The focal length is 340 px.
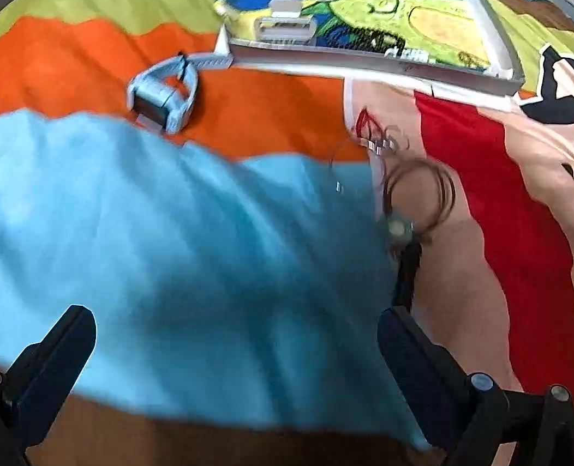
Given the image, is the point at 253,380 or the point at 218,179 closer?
the point at 253,380

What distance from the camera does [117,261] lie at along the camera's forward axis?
16.2cm

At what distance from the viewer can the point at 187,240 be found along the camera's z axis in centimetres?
18.0

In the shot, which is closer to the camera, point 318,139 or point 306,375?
point 306,375

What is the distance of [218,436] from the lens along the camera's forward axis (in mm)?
140

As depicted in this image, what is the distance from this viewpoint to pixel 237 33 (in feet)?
0.923

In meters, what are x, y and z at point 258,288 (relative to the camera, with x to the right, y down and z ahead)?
(-0.016, 0.031, 0.189)

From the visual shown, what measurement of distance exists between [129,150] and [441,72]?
31.3cm

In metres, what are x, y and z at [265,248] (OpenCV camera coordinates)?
(-0.013, 0.009, 0.200)

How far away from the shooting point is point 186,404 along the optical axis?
14.0 cm

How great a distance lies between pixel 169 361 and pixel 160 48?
0.318 metres

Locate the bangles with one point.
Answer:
[423,189]

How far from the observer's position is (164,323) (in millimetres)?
154

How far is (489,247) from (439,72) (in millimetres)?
192

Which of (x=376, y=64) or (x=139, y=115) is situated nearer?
(x=139, y=115)

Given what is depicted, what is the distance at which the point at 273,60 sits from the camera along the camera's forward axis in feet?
0.982

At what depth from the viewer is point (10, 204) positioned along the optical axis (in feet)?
0.571
